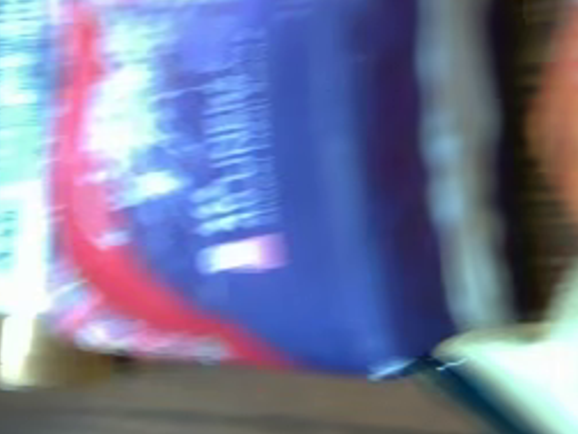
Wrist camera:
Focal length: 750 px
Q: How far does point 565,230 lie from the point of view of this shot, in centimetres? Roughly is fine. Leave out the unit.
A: 16
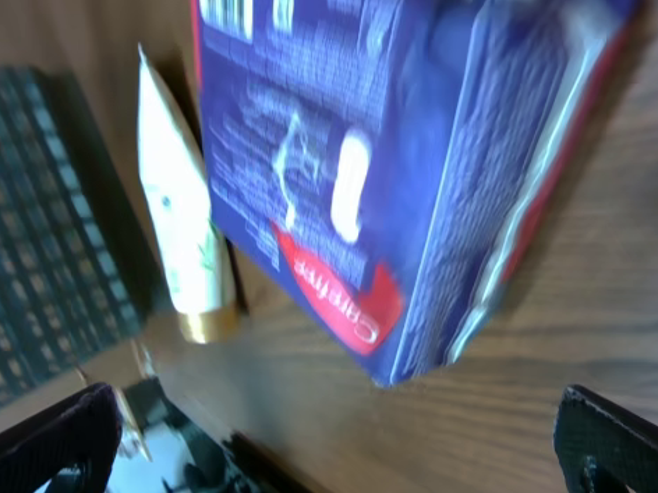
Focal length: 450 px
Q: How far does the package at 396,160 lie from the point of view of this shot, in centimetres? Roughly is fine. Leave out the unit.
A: 10
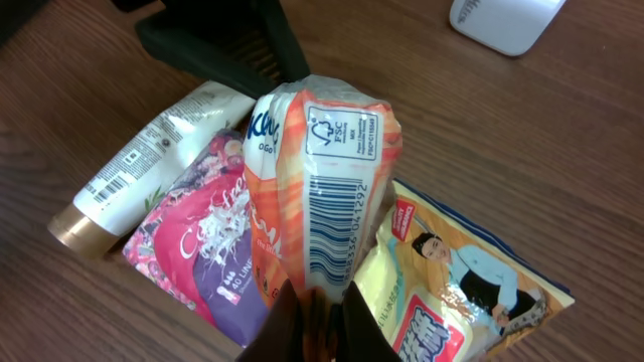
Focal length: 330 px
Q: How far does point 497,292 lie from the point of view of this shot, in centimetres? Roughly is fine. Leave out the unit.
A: 20
